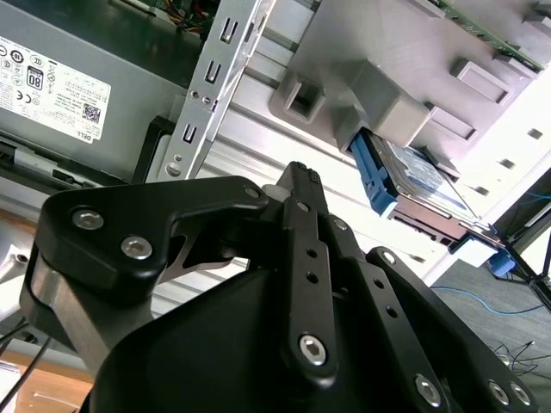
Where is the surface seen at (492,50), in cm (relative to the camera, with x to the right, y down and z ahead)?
(20.3, -14.4, 31.4)

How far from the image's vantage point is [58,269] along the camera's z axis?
0.07m

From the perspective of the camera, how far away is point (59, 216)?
0.07 metres

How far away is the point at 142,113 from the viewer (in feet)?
0.67

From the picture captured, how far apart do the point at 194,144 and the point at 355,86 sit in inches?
7.92

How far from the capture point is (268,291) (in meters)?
0.08

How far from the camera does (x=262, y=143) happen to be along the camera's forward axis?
1.250ft

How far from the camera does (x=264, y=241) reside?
0.368ft

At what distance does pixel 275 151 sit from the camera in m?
0.39

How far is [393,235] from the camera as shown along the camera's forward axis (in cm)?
44.2

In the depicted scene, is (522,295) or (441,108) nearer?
(441,108)

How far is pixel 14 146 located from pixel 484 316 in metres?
1.97

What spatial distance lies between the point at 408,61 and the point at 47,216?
13.26 inches

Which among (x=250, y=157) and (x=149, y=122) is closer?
(x=149, y=122)

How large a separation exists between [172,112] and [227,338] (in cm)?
16.6

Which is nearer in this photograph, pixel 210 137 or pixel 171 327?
pixel 171 327

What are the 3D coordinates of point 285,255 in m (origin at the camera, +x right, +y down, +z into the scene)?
(0.003, 0.013, 0.091)

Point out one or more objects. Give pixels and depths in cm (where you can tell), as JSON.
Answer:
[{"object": "fixture", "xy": [387, 77]}, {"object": "disk", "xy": [413, 176], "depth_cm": 27.3}]
